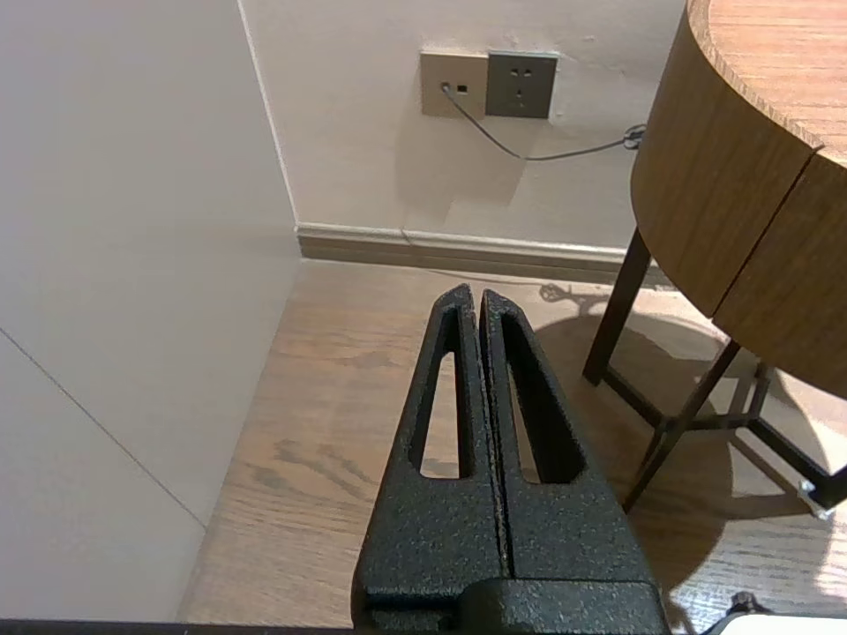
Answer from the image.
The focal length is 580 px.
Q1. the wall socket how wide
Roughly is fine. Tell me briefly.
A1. 9 centimeters or so.

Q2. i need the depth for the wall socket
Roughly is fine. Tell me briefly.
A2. The depth is 76 centimeters.

